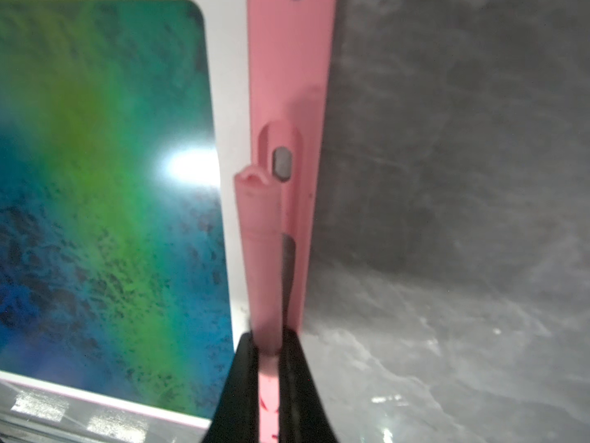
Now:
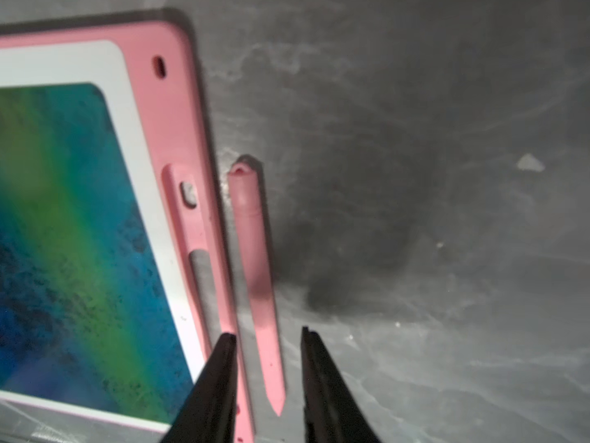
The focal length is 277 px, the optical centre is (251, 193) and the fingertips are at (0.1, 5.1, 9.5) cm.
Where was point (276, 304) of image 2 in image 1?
[356, 301]
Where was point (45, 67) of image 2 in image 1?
out of view
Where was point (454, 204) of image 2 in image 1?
out of view
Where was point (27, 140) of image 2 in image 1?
[80, 76]
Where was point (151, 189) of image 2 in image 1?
[241, 154]
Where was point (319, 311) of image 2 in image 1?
[406, 312]
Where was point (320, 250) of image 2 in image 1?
[431, 243]
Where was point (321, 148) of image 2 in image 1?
[478, 116]
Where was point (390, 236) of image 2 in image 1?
[528, 232]
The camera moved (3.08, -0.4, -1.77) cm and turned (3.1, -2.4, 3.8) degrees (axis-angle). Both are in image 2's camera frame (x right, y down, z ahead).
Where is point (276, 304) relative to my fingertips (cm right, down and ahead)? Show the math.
Match in image 1: (356, 301)
Lens distortion: small
With the camera's turn undone = (356, 301) rotated by (-3.1, 2.4, -3.8) degrees = (380, 313)
Parallax in x = 380 - 276 = 104 px
Pixels from centre = 380 - 251 = 129 px
Depth = (focal length * move right - pixels from centre * move ahead) / parallax = (277 * 3.08 - 129 * (-1.77)) / 104 = (853.16 - (-228.33)) / 104 = 1081.49 / 104 = 10.4 cm
Right of the camera: about 0.9 cm
Down from the camera: about 3.9 cm
From the fingertips = (right, down, depth) - fingertips = (0.9, 3.9, 10.4) - (0.1, 5.1, 9.5) = (0.8, -1.2, 0.9) cm
Between the fingers? maybe
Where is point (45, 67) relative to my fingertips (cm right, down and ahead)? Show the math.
Match in image 1: out of view, so can't triangulate
Depth: about 7.7 cm
Right of the camera: about -5.8 cm
Down from the camera: about -3.3 cm
From the fingertips = (right, down, depth) - fingertips = (-5.8, -3.3, 7.7) - (0.1, 5.1, 9.5) = (-5.9, -8.4, -1.8) cm
Between the fingers? no
